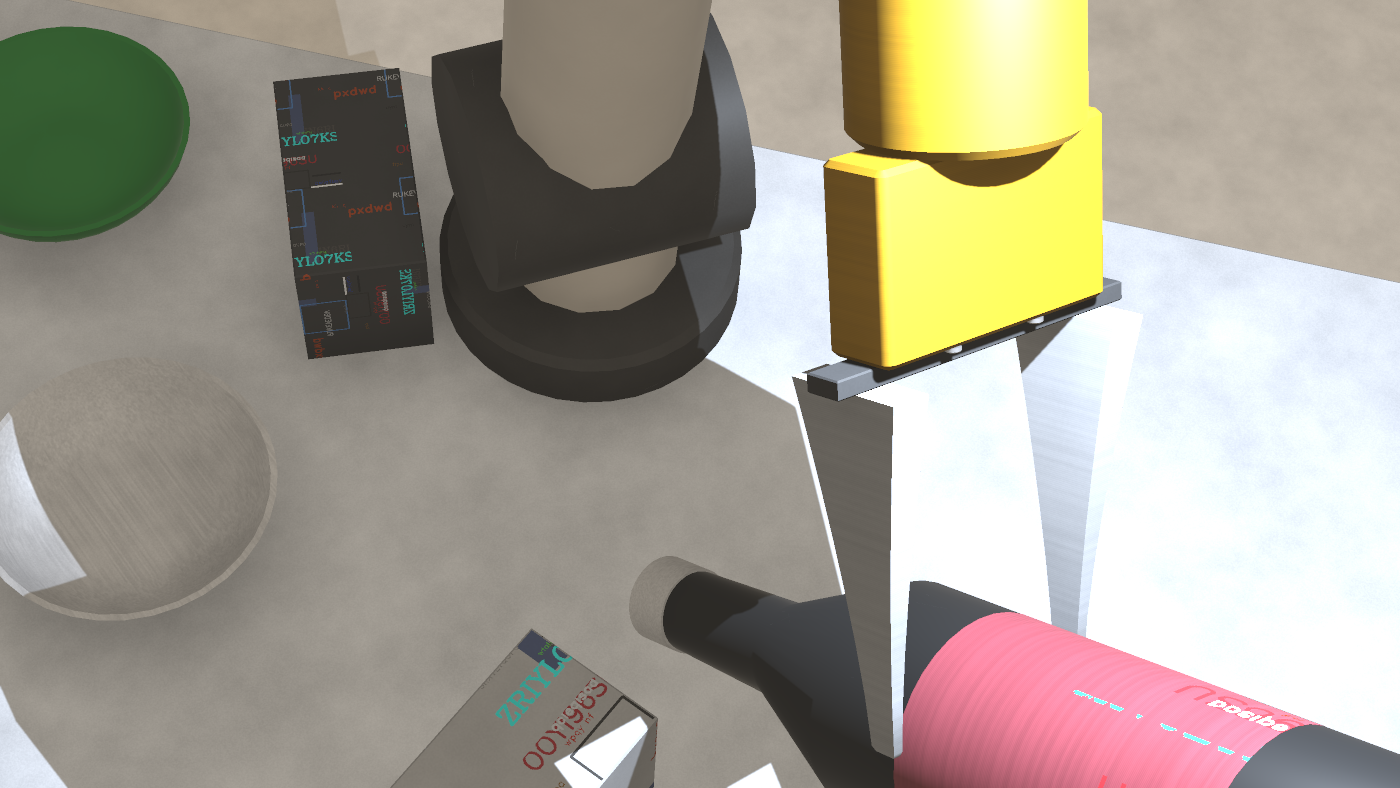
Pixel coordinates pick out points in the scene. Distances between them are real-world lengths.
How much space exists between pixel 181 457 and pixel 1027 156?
57.4 centimetres

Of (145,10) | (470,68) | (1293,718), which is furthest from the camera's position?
(145,10)

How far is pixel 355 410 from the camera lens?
47.07 inches

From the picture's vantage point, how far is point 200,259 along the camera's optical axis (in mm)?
1237

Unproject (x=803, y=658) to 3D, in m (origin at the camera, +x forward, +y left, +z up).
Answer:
(0.790, -0.032, -0.082)

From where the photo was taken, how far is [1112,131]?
91.48 inches

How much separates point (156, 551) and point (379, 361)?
0.141 m

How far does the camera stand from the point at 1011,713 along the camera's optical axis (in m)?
0.724

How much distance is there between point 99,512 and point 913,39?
602 millimetres

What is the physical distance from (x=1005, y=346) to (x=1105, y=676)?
519 mm

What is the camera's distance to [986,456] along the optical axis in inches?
47.09

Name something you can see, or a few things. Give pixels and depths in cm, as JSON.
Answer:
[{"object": "bowl", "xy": [84, 132], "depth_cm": 126.9}]

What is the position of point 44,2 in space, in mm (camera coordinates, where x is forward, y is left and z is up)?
(1317, 338, 202)

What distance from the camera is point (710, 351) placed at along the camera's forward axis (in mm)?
1216

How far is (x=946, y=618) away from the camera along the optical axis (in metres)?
0.765

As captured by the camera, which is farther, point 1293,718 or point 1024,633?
point 1024,633

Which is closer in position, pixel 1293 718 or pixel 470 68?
pixel 1293 718

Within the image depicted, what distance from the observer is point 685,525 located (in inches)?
46.08
